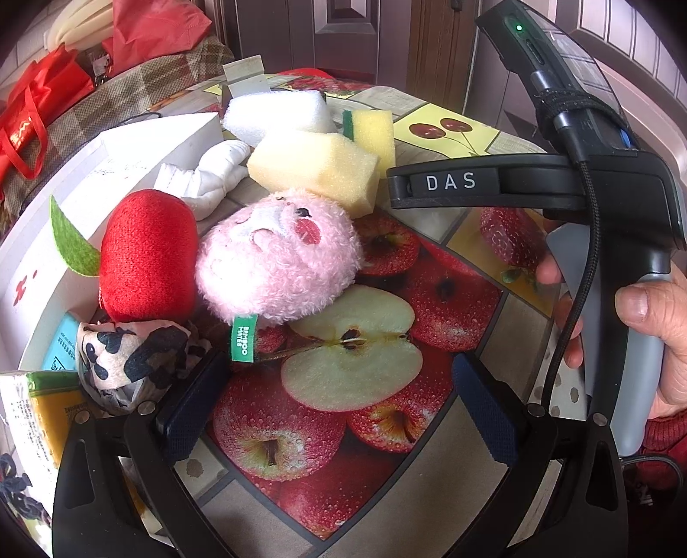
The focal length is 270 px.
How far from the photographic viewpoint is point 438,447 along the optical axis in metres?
0.090

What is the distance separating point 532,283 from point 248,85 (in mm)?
376

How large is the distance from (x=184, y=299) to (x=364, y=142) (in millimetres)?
121

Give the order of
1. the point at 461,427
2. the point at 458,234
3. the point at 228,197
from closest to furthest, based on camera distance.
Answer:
the point at 461,427 → the point at 458,234 → the point at 228,197

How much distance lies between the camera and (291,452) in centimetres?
9.0

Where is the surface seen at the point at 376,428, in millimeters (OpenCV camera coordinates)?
(13, 61, 96)

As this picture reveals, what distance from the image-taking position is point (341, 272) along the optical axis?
106 millimetres

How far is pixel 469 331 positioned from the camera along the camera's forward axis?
0.394ft

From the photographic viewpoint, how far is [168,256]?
0.085 metres

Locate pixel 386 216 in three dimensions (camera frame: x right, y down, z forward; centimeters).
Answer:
(2.7, -3.9, 16.4)

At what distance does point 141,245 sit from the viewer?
0.078 metres

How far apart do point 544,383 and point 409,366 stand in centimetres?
7.2

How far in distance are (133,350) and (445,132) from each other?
0.310 metres

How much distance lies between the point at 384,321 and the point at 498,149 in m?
0.239

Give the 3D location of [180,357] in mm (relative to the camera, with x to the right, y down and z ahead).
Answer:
(-64, 31, 87)

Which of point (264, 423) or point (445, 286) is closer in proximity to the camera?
point (264, 423)

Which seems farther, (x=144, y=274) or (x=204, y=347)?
(x=204, y=347)

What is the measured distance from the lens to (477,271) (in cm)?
14.1

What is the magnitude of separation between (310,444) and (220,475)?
43 millimetres

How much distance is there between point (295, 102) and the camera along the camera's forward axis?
0.107 meters

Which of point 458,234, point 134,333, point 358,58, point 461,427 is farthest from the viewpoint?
point 358,58

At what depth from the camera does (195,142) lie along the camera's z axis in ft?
0.589

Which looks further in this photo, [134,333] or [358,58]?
[358,58]
